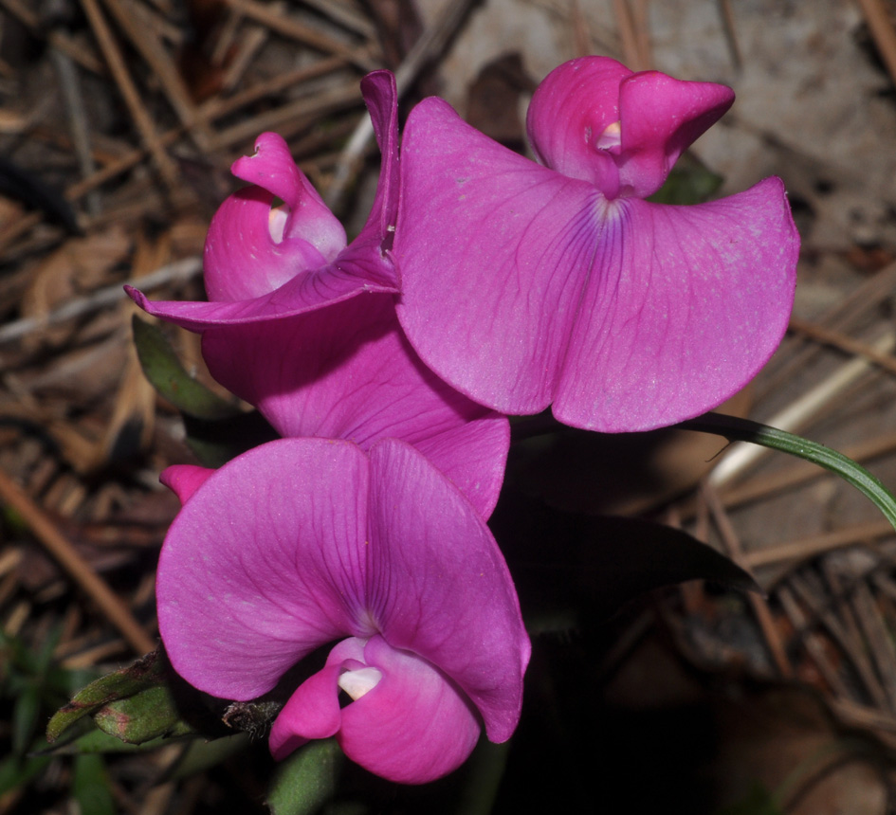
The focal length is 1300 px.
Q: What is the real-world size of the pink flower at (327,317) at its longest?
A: 1.2 in
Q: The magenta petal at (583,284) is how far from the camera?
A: 3.4 in
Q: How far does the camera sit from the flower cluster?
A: 3.5 in
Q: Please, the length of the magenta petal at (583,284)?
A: 1.0 in
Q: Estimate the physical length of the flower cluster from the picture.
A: 1.9 in
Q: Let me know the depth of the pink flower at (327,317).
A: 3.5 in
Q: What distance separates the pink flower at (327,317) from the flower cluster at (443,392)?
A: 0.4 in
